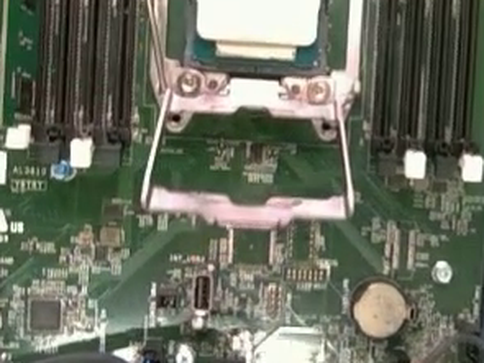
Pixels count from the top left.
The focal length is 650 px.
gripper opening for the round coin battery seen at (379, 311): 0.8 in.
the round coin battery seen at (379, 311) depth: 9.4 in.
